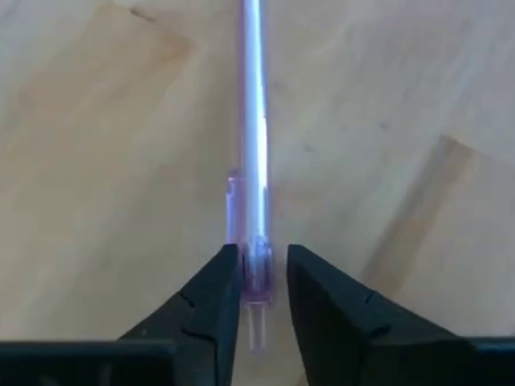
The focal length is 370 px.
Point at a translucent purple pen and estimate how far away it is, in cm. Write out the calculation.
Location: (249, 203)
Opposite edges: (228, 176), (267, 175)
Apparent size = √((267 − 228)² + (176 − 175)²) = 39 px
Physical size ≈ 1.1 cm
Depth = focal length × physical size / apparent size = 370 × 1.1 / 39 = 10.4 cm
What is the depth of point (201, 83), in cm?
11.7
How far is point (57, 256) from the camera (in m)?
0.110
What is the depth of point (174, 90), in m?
0.118
